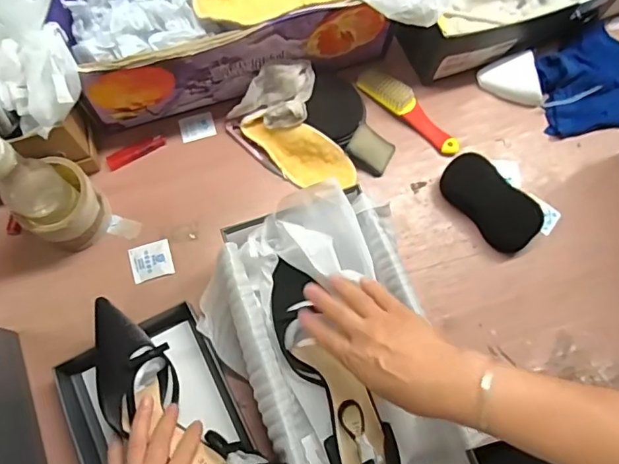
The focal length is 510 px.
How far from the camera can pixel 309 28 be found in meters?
0.58

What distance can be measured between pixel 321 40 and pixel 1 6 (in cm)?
35.1

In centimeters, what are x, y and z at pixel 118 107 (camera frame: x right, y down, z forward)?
(-23.3, -15.1, 60.4)

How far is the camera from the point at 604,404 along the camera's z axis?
350 mm

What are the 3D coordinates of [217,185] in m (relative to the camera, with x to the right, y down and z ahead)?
(-0.119, -0.059, 0.647)

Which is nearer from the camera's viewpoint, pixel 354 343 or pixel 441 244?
pixel 354 343

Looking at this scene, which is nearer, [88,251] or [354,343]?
[354,343]

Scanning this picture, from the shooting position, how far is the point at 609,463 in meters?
0.34

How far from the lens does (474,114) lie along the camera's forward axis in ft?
2.27

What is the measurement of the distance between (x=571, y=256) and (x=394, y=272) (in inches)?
10.03

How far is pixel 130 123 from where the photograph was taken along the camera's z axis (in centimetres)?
64.5

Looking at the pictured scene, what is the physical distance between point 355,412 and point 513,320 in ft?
0.77

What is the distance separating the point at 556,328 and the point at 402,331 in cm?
27.1

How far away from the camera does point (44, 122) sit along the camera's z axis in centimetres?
52.1

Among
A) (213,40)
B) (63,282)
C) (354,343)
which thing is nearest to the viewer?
(354,343)

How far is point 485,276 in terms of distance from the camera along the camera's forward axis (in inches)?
24.79

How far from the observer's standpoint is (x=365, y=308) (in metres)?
0.47

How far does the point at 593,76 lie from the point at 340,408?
1.719 feet

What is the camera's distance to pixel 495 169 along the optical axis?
2.097ft

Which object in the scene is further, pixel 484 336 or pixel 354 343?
pixel 484 336

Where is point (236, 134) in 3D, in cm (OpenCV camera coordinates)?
(-9.6, -12.7, 65.9)

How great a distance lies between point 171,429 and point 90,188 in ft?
0.92

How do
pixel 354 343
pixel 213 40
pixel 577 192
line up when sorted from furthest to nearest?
pixel 577 192 > pixel 213 40 > pixel 354 343
